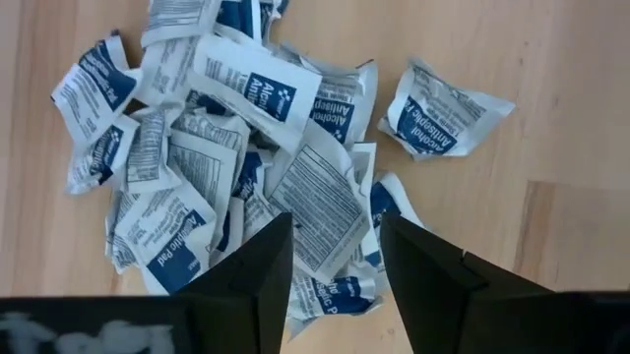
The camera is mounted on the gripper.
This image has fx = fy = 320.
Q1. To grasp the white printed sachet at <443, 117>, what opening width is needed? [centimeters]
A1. about 4.0 centimeters

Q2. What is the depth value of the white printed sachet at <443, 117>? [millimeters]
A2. about 135 millimeters

